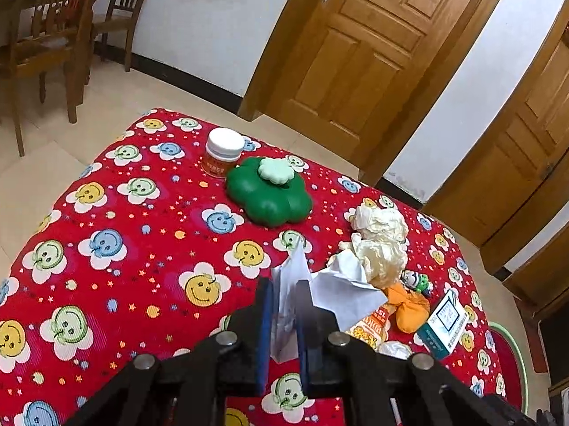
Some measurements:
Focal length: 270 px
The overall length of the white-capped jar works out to 2.1 inches.
